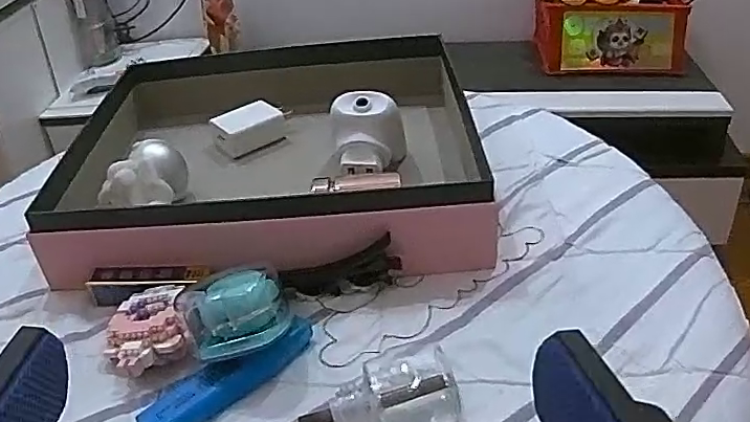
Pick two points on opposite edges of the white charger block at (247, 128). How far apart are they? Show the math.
Actual size ≈ 6.0 cm
Edge pixels: (215, 142), (285, 114)
Size in the image = √((285 - 215)² + (142 - 114)²) = 75 px
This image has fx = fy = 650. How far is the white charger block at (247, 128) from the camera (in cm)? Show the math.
Depth = focal length × actual size / size in the image = 650 × 6.0 / 75 = 52.0 cm
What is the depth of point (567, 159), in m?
0.442
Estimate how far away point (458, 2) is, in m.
1.465
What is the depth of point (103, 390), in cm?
31.9
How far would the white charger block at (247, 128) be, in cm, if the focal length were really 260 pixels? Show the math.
Depth = focal length × actual size / size in the image = 260 × 6.0 / 75 = 20.8 cm
